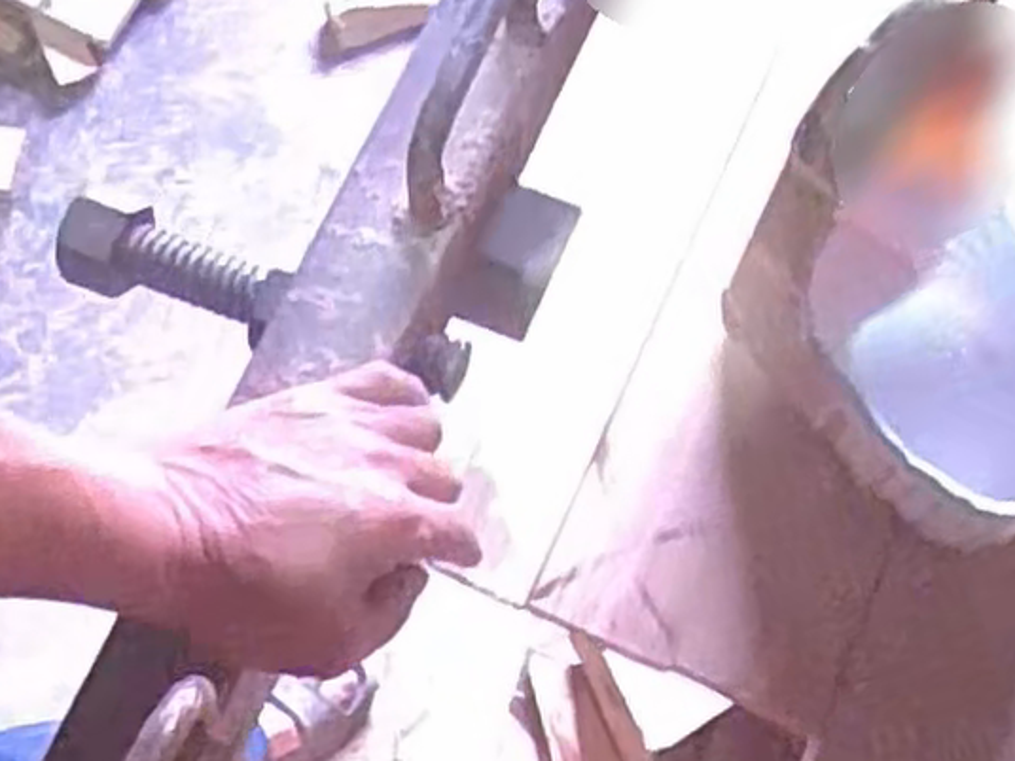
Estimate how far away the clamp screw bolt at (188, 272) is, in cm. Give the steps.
Opposite edges: (59, 224), (281, 301)
Physical size ≈ 10.7 cm
Size in pixels = √((281 − 59)² + (301 − 224)²) = 235 px
Focal length ≈ 1320 px
Depth = focal length × physical size ÷ size in pixels = 1320 × 10.7 ÷ 235 = 60.1 cm
